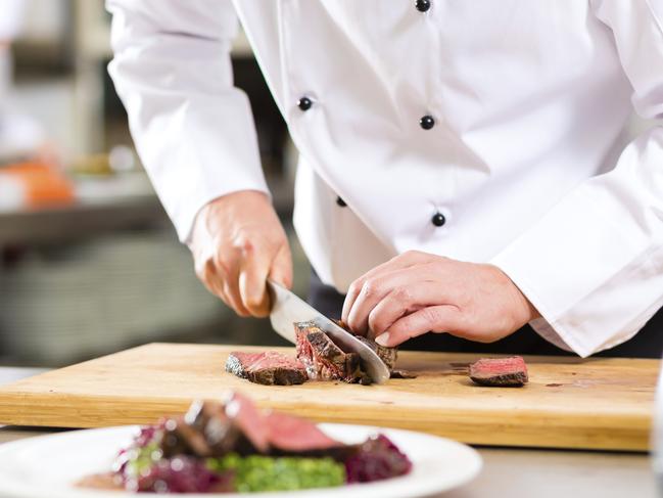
**Please estimate the real-world length of the piece of cooked meat near (245, 432), taking its longest visible dimension. [inches]**
Roughly 4.2 inches.

**the knife vs the piece of cooked meat near (245, 432), which is further away**
The knife.

**Compute the norm of the vector from the piece of cooked meat near (245, 432) to the knife near (309, 313). [inches]**
Roughly 16.0 inches.

